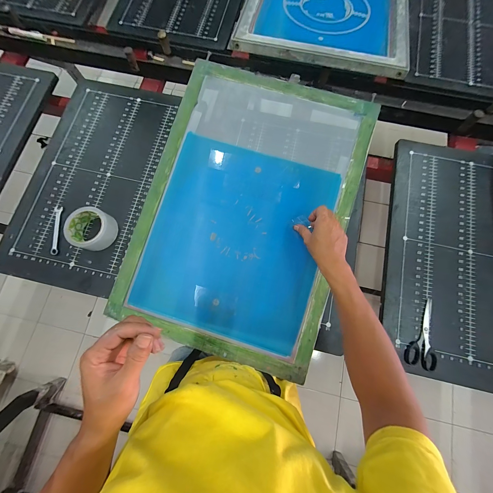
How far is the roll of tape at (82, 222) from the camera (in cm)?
52.5
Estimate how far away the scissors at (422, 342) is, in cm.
49.6
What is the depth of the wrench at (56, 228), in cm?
54.6
